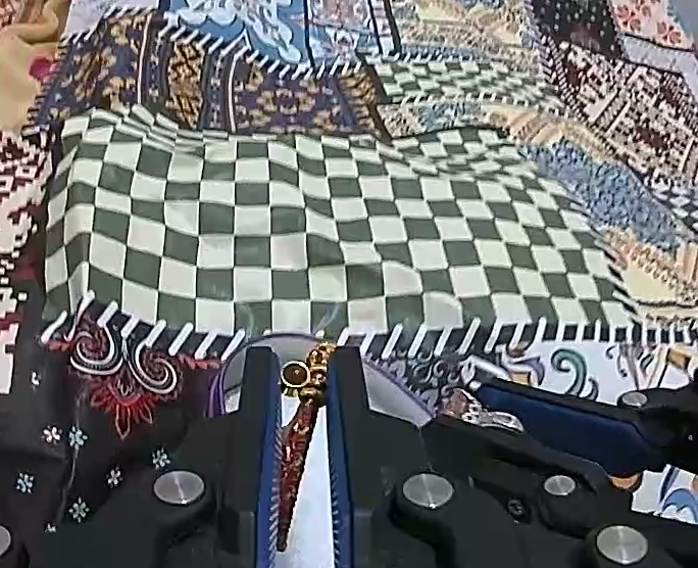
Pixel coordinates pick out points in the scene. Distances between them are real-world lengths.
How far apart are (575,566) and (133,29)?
1.449 ft

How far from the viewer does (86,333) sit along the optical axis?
19.4cm

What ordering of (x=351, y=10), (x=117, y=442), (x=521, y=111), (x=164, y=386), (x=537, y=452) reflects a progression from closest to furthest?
(x=537, y=452) < (x=117, y=442) < (x=164, y=386) < (x=521, y=111) < (x=351, y=10)

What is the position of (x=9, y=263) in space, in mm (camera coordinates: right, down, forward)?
(-138, -6, 229)

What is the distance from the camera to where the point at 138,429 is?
19.1 centimetres

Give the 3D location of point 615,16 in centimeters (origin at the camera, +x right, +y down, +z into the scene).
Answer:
(34.0, -32.2, 68.3)

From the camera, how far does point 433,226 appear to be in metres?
0.273

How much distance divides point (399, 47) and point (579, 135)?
186 mm

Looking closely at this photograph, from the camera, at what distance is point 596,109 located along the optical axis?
586 mm

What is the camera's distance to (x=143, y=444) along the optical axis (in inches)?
7.48

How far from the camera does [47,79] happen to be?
0.413m

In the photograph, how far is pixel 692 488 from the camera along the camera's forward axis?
0.235m

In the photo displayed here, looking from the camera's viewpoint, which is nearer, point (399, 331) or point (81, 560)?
point (81, 560)

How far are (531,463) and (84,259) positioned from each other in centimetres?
16.1

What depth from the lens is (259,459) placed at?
94 mm

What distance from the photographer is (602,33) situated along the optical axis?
0.660m

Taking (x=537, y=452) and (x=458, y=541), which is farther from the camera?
(x=537, y=452)

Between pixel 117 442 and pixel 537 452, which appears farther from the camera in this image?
pixel 117 442

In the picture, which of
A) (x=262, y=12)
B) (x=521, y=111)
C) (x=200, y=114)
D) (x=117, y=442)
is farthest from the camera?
(x=262, y=12)

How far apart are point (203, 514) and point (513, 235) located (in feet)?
0.749

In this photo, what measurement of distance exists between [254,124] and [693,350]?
0.294 meters

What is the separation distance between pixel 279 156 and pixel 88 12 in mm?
300

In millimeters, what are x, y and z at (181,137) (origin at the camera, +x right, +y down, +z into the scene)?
(-80, -69, 285)
